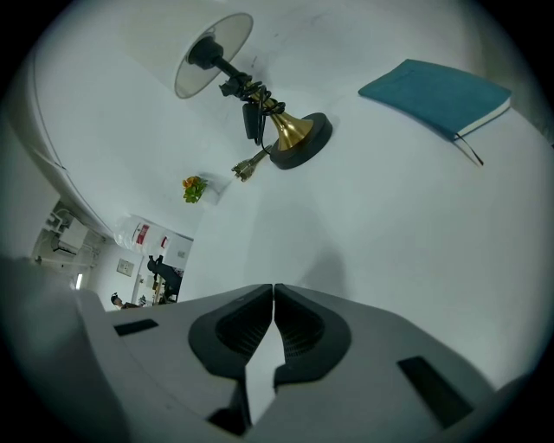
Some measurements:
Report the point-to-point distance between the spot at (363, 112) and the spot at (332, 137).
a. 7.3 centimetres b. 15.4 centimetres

a

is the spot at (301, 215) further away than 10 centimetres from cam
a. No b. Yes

b

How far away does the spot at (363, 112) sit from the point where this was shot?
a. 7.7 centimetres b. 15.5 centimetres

b

